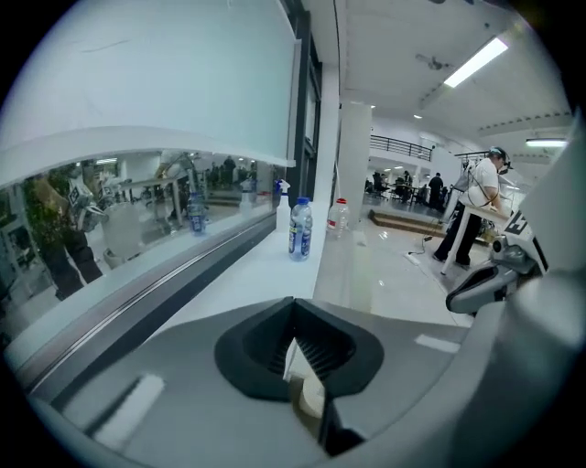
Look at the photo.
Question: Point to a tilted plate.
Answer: No tilted plate in view, so I can't say.

Question: Estimate depth: the point at x=327, y=249. (in feet)
Answer: 4.8 feet

Question: Do you see a blue-labelled bottle anywhere? True or false?
Answer: true

